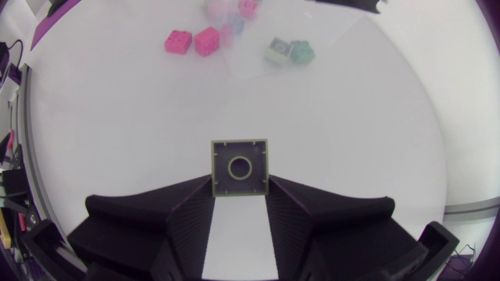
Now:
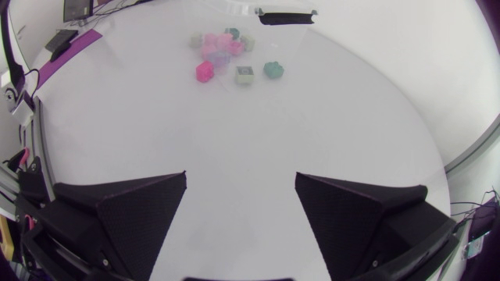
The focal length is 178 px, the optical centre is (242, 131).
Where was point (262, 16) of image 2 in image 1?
out of view
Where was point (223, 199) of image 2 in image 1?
hidden
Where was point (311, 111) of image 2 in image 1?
[336, 120]
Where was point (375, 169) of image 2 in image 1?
hidden
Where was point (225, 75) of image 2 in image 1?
[234, 48]
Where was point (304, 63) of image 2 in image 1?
[340, 47]
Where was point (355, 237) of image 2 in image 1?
on the gripper
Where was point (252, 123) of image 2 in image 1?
[257, 129]
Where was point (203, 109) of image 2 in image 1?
[195, 98]
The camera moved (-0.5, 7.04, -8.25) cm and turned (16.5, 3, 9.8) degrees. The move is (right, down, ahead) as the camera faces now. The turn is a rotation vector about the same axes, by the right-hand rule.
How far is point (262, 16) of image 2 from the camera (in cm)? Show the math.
Match in image 1: out of view, so can't triangulate
Depth ~ 17.9 cm
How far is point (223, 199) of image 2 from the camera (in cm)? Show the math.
Match in image 1: hidden, so can't triangulate
Depth ~ 22.1 cm
